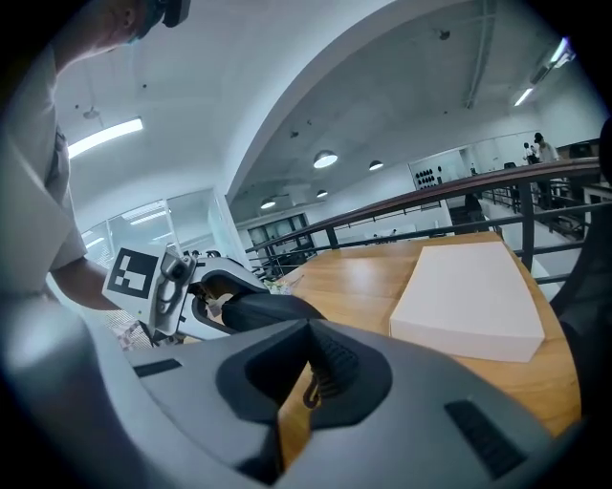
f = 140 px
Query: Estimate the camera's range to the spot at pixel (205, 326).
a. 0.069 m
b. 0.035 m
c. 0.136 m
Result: c. 0.136 m
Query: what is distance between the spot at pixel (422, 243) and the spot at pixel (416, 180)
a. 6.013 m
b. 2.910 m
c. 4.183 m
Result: a. 6.013 m
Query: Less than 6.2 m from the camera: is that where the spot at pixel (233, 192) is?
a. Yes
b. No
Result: a. Yes
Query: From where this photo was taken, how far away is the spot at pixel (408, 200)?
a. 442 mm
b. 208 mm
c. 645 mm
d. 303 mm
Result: c. 645 mm
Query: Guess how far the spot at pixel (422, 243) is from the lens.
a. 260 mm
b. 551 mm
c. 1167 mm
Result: b. 551 mm
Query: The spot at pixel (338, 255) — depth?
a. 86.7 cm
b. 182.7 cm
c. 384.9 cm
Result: a. 86.7 cm
